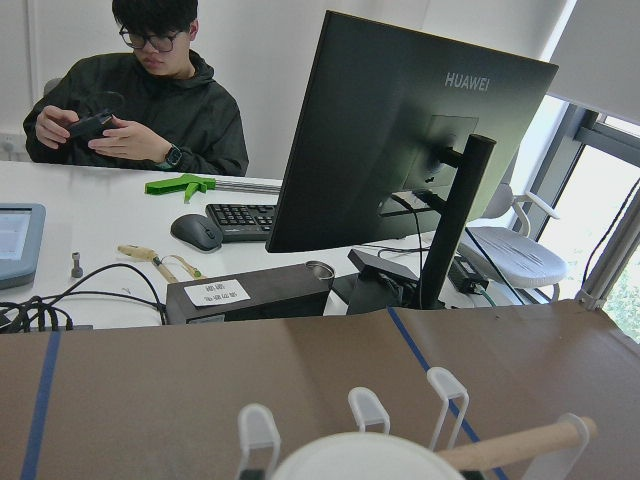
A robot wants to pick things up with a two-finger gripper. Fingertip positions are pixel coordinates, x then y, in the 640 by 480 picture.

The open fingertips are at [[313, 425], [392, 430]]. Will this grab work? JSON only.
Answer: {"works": true}

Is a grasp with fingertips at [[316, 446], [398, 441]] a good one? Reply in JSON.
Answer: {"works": true}

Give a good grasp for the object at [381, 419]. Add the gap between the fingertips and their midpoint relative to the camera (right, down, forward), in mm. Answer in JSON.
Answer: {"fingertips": [[321, 420], [394, 455]], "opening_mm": 48, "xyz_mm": [22, 121, 282]}

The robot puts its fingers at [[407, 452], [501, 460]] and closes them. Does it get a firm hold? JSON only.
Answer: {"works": false, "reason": "misses"}

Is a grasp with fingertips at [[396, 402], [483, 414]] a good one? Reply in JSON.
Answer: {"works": true}

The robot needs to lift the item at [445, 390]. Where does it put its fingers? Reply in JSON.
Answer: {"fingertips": [[424, 383], [463, 436]]}

